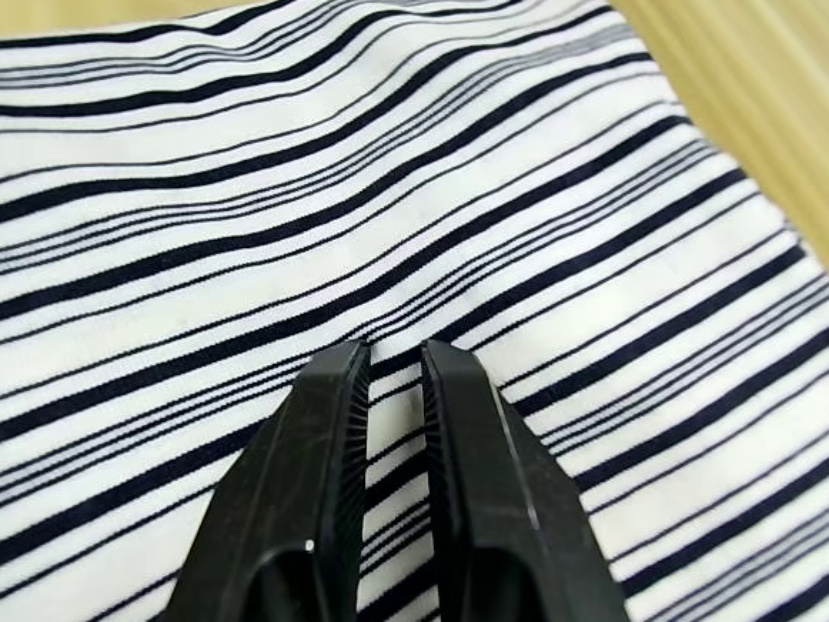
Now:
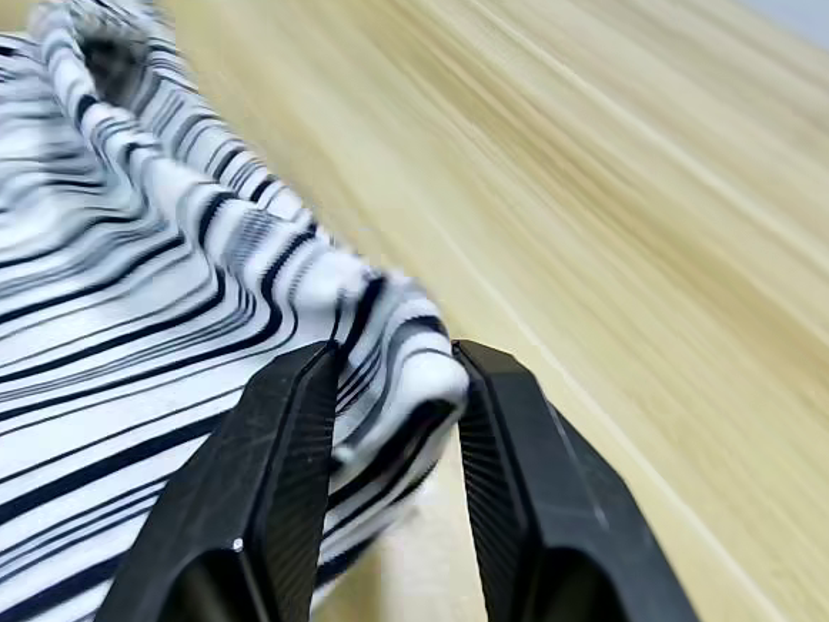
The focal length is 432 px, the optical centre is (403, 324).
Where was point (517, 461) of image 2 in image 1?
on the gripper
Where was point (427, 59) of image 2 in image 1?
out of view
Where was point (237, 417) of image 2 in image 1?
on the gripper
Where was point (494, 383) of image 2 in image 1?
on the gripper
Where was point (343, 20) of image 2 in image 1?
out of view
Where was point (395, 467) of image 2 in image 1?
on the gripper
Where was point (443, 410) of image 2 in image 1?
on the gripper
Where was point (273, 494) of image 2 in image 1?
on the gripper
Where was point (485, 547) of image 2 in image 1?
on the gripper
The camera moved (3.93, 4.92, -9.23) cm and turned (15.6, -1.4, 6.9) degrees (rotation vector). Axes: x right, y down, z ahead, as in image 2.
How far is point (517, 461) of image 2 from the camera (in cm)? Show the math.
Match in image 1: it moves with the camera, so can't triangulate
Depth ≈ 6.0 cm
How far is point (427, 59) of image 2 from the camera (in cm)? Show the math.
Match in image 1: out of view, so can't triangulate
Depth ≈ 31.6 cm
